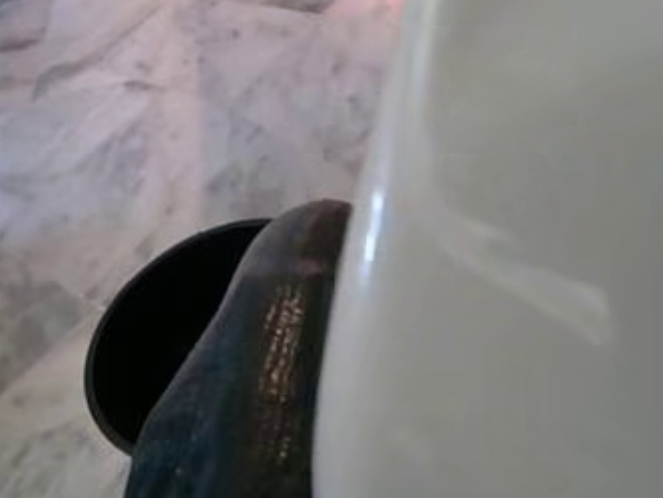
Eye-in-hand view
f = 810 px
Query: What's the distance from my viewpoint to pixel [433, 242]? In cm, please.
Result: Around 7.0 cm.
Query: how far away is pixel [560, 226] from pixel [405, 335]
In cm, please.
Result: Around 1.6 cm.
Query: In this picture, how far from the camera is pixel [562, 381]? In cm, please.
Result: Around 6.6 cm.
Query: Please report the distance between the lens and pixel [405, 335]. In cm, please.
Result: Around 7.0 cm.
